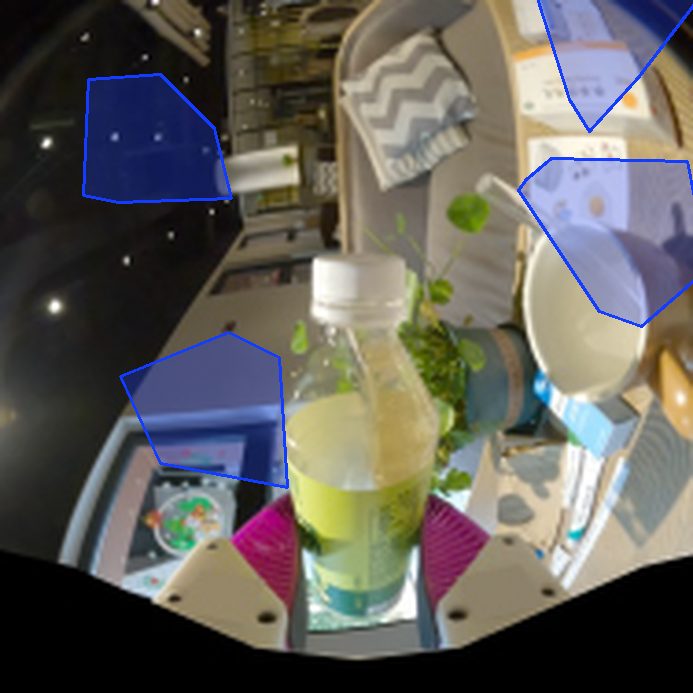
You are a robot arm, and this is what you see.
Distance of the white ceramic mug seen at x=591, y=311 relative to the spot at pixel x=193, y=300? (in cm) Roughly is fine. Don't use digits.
Three hundred seventy-nine centimetres
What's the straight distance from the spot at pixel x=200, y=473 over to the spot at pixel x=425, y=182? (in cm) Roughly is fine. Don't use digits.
One hundred seventy centimetres
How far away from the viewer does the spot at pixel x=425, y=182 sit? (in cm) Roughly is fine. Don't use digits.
One hundred nine centimetres
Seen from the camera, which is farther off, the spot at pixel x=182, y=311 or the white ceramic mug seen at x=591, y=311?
The spot at pixel x=182, y=311
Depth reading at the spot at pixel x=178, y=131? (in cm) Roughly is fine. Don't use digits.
Three hundred twenty-eight centimetres
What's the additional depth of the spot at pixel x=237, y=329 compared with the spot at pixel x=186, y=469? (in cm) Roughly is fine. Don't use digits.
One hundred fourteen centimetres
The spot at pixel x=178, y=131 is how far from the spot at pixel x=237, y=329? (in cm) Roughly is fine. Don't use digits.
Three hundred thirty-nine centimetres
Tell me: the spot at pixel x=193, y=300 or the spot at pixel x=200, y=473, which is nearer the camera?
The spot at pixel x=200, y=473
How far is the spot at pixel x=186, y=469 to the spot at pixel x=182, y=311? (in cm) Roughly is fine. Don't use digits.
Two hundred thirteen centimetres
